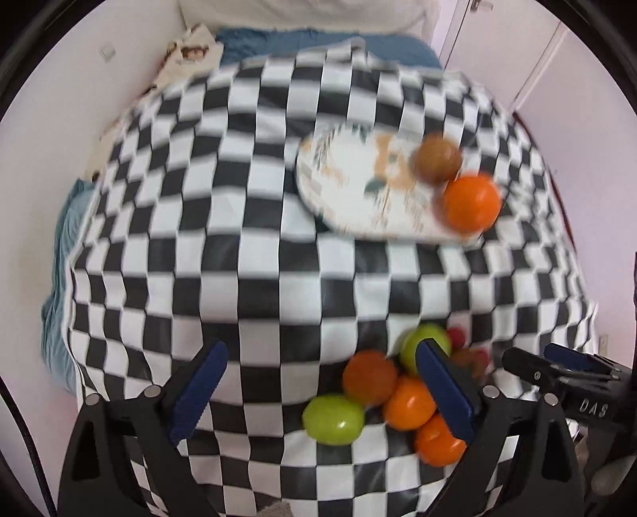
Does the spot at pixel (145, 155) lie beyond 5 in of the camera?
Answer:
yep
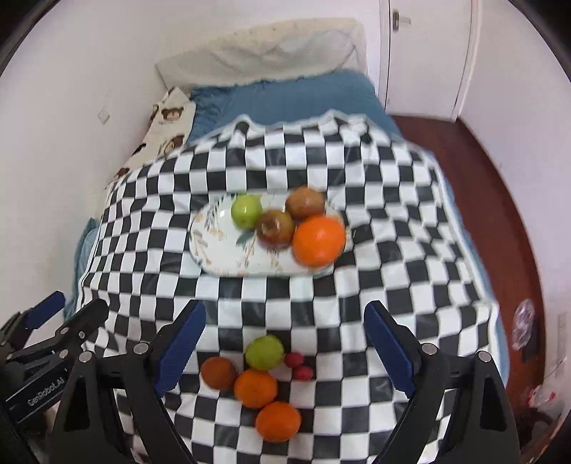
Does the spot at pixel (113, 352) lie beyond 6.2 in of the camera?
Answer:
yep
